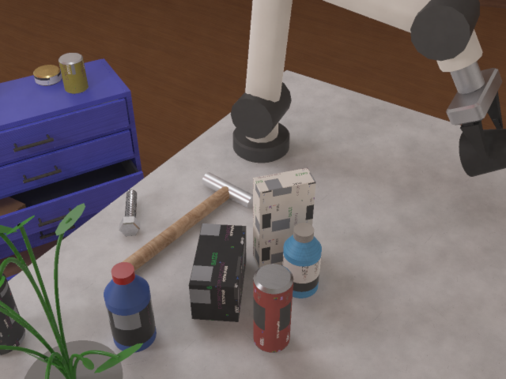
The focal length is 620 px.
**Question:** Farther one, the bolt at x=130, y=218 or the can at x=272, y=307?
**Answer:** the bolt

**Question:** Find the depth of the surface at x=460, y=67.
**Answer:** roughly 96.5 centimeters

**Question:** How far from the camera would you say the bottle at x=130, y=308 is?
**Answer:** roughly 82.5 centimeters

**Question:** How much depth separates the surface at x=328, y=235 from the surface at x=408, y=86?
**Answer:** roughly 214.7 centimeters

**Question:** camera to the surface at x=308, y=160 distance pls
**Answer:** roughly 124.2 centimeters

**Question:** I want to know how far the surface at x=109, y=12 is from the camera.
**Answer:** roughly 394.5 centimeters

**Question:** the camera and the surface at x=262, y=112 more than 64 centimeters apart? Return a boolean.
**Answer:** true

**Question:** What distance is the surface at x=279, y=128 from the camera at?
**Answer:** roughly 126.9 centimeters

